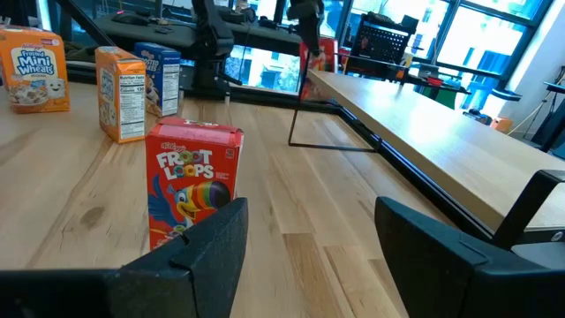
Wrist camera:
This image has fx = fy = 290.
**Question:** Which lateral direction should the end effector move to get clear of the orange box near column 120, row 69?
**Answer:** right

**Question:** The spot occupied by the red box near column 192, row 148 is where the orange box near column 120, row 69 needs to end up; what move in the camera's left/right, up/down and forward/back directions gets it there? Give it in m. Use signs: + is left and up and forward.
**Answer:** (-0.150, -0.112, -0.154)

